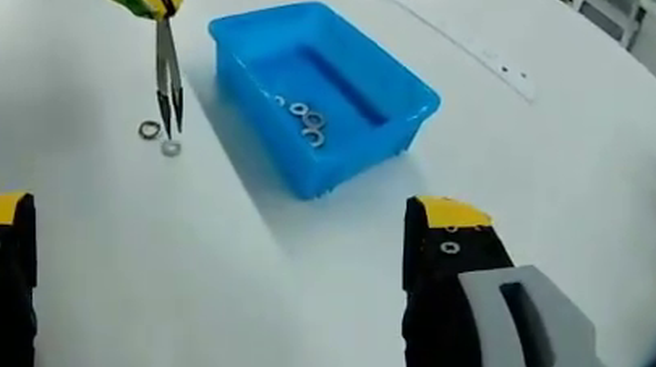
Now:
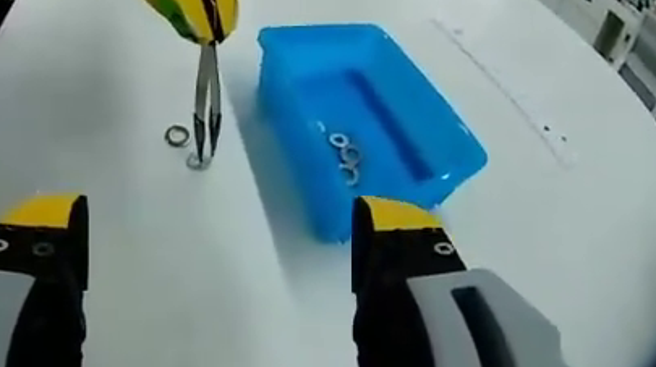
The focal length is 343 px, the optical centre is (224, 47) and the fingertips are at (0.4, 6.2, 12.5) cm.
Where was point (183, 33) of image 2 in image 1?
[139, 12]
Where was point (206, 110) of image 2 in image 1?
[168, 86]
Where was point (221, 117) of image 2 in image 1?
[183, 94]
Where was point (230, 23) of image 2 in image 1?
out of view
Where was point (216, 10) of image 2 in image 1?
out of view
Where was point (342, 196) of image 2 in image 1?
[309, 157]
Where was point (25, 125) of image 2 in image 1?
[8, 145]
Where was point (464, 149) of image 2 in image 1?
[418, 97]
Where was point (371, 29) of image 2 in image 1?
[316, 6]
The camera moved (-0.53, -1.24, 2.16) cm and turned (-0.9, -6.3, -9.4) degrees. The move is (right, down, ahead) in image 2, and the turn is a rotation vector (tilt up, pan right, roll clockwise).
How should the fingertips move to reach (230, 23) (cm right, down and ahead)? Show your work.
Same point in image 1: out of view, so can't triangulate
Depth by eye ≈ 16.2 cm
Right of the camera = (x − centre x) × depth ÷ focal length = (230 − 224) × 16.2 ÷ 343 = 0.3 cm
Down from the camera = (y − centre y) × depth ÷ focal length = (23 − 47) × 16.2 ÷ 343 = -1.1 cm
Offset = (right, down, depth) − fingertips = (0.3, -1.1, 16.2) − (0.4, 6.2, 12.5) = (-0.1, -7.3, 3.7) cm
Is that point where the fingertips would close? no
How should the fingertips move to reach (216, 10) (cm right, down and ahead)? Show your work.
Same point in image 1: out of view, so can't triangulate
Depth by eye ≈ 16.0 cm
Right of the camera = (x − centre x) × depth ÷ focal length = (216 − 224) × 16.0 ÷ 343 = -0.4 cm
Down from the camera = (y − centre y) × depth ÷ focal length = (10 − 47) × 16.0 ÷ 343 = -1.7 cm
Offset = (right, down, depth) − fingertips = (-0.4, -1.7, 16.0) − (0.4, 6.2, 12.5) = (-0.8, -7.9, 3.5) cm
Is that point where the fingertips would close? no
